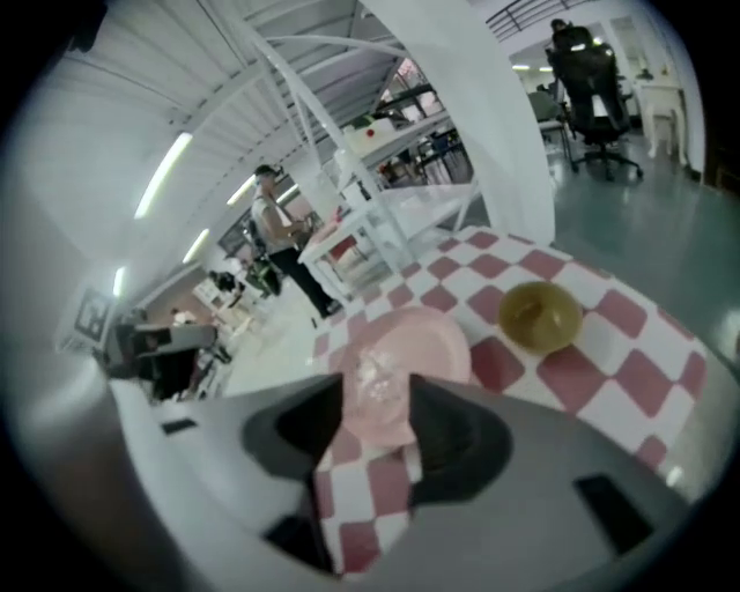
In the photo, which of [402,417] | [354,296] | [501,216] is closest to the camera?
[402,417]

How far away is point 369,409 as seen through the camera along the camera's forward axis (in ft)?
0.857

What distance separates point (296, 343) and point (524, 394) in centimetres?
220.7

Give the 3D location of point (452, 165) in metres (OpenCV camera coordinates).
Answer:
(1.603, -2.630, 3.047)

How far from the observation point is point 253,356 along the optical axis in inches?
94.34

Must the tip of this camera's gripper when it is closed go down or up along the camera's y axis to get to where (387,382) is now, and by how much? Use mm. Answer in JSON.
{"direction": "down", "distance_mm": 111}

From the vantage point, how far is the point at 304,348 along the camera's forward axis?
1.803 metres

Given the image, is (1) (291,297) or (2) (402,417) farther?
(1) (291,297)

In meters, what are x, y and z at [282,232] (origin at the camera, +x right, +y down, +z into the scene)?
(-0.803, -0.485, 1.332)

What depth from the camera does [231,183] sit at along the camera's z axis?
9.221 feet

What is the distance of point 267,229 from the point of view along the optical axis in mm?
1240

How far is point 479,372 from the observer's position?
21.8 centimetres

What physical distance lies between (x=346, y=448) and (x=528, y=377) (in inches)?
11.72

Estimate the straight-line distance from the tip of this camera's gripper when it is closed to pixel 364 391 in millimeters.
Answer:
233

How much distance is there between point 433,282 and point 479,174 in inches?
23.14

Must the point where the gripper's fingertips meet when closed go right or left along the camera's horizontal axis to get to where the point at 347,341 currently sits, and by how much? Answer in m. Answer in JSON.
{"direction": "left", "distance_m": 0.069}

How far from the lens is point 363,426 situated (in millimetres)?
233

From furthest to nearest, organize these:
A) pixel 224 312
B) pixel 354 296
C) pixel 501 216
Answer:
pixel 224 312 > pixel 354 296 > pixel 501 216

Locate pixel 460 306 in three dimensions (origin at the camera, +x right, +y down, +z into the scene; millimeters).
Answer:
(164, 34, 320)

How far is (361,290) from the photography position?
6.579 feet

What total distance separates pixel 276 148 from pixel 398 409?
504.7 cm

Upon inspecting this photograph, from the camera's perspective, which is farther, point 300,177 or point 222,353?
point 300,177

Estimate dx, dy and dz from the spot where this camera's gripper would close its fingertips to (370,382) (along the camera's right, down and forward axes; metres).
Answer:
(-0.005, 0.121, 0.197)

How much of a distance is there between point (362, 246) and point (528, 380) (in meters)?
3.041

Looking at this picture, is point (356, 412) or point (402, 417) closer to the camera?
point (402, 417)

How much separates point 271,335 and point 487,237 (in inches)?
122.85

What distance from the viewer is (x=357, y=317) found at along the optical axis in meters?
0.482
